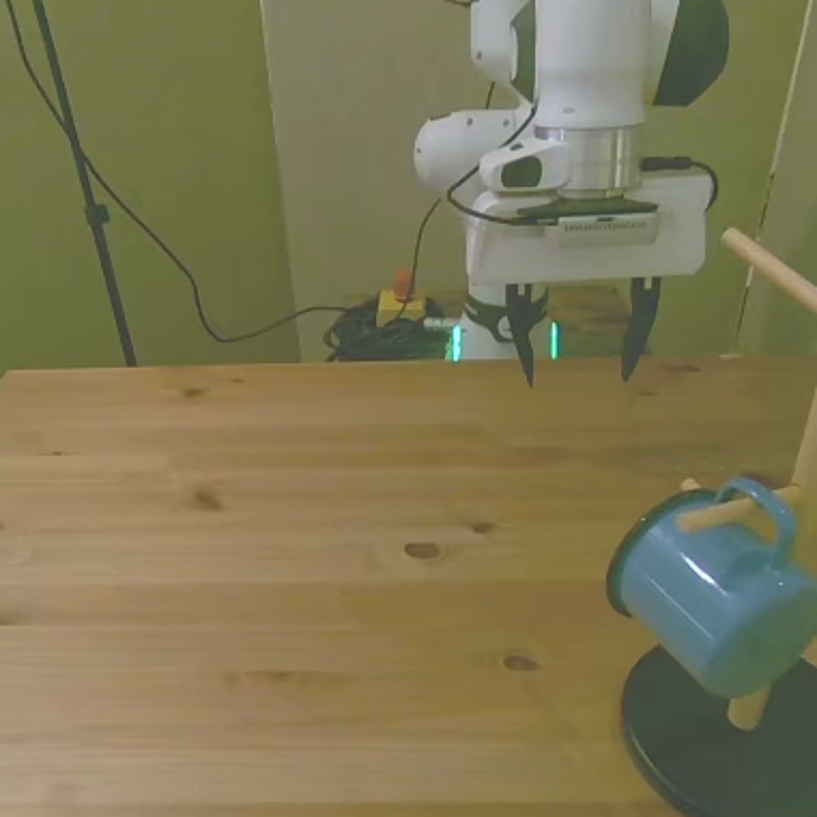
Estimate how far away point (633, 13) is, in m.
0.61
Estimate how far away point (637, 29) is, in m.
0.61
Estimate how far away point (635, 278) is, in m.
0.72
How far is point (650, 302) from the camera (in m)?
0.73
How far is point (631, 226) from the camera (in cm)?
69.6
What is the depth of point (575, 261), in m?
0.70
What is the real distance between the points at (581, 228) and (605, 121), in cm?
9.1
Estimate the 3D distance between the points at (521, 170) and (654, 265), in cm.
14.4
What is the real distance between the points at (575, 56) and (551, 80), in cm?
2.7
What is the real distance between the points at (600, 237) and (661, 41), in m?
0.16
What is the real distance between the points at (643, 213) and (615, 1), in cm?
16.5
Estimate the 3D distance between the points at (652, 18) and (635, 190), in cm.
12.6
